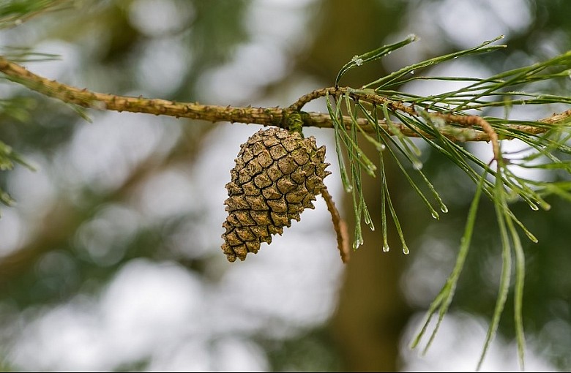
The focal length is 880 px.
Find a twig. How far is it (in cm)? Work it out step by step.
Position in the image: (338, 226)
Edge pixels: (325, 186), (348, 260)
Apparent size = sqrt((348 - 325)^2 + (260 - 186)^2) = 77 px
True size ≈ 2.7 cm
Depth = focal length * true size / apparent size = 880 * 2.7 / 77 = 30.9 cm
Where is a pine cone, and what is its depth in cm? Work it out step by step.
Position in the image: (270, 189)
Edge pixels: (228, 259), (301, 136)
Apparent size = sqrt((301 - 228)^2 + (259 - 136)^2) = 143 px
True size ≈ 4.7 cm
Depth = focal length * true size / apparent size = 880 * 4.7 / 143 = 28.9 cm
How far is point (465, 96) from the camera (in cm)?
28.2
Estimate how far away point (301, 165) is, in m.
0.283
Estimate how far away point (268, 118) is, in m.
0.294
